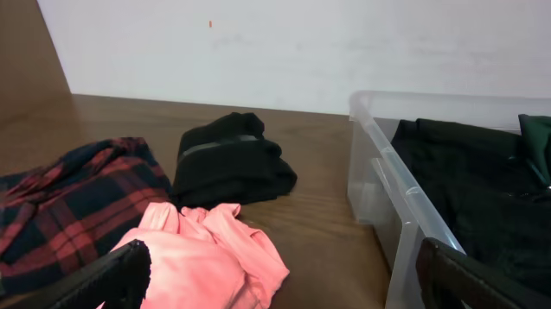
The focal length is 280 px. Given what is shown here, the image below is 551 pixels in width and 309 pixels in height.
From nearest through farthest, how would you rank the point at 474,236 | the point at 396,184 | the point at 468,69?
the point at 396,184, the point at 474,236, the point at 468,69

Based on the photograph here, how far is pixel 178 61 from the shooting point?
0.586 meters

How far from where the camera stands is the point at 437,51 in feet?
1.693

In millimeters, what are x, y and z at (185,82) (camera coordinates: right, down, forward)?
(-194, -156, 607)

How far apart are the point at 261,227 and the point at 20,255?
0.730 feet

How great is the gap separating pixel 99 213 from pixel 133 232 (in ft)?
0.224

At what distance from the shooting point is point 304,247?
0.993 ft

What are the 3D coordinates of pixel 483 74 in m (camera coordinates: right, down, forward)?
(0.396, -0.152, 0.526)

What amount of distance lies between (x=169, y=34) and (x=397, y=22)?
43.5 centimetres

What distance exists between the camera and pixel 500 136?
0.334 meters

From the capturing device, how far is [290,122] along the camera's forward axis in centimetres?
56.3

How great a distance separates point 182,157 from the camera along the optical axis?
0.378 meters

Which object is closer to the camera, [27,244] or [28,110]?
[27,244]

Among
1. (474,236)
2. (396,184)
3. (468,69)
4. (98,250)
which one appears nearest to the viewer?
(396,184)

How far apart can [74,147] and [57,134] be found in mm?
68

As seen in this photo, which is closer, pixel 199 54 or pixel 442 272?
pixel 442 272

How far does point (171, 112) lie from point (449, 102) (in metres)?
0.490

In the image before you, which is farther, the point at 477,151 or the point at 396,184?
the point at 477,151

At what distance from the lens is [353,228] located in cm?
32.8

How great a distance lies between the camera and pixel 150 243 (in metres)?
0.235

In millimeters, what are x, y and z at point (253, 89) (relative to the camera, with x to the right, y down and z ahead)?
(-47, -138, 597)

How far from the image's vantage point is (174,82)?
0.610m

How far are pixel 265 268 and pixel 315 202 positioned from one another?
0.451ft
